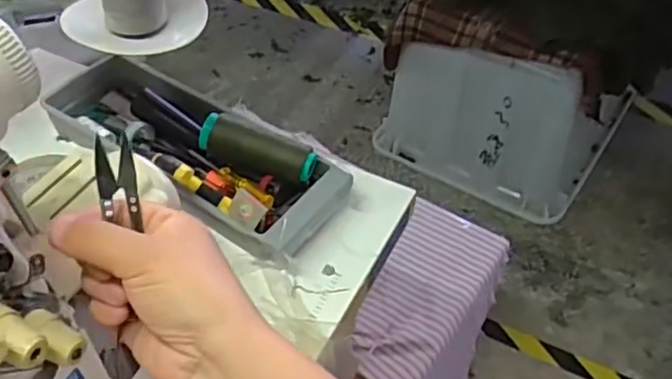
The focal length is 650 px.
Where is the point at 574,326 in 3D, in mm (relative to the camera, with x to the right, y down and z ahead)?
(491, 281, 1373)

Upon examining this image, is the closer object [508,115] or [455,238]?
[455,238]

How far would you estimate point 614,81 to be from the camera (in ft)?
4.673

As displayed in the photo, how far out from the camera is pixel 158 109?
688 millimetres

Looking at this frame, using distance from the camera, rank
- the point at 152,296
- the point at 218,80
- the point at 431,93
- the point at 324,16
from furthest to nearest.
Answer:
the point at 324,16 > the point at 218,80 > the point at 431,93 > the point at 152,296

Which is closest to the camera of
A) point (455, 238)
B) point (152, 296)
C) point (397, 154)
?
point (152, 296)

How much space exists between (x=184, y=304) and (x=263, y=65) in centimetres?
173.5

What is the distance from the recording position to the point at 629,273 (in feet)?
4.794

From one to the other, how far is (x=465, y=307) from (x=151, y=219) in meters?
0.703

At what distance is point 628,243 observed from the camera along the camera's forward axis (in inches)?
59.90

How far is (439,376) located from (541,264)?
51.4cm

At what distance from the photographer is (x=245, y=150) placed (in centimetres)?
62.2

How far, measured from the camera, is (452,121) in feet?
5.166

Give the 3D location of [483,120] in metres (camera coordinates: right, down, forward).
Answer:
(0.339, -0.158, 1.518)

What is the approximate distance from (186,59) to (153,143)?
53.24 inches

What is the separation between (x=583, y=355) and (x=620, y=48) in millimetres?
632

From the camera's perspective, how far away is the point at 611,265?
1488 mm

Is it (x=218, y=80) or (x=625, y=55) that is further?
(x=218, y=80)

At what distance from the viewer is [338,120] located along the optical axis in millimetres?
1796

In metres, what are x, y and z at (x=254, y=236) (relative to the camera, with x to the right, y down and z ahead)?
(-0.073, 0.042, 0.581)

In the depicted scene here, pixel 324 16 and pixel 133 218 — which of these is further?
pixel 324 16

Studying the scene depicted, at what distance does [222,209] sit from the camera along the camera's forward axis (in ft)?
1.970

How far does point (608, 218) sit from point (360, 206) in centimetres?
110.0
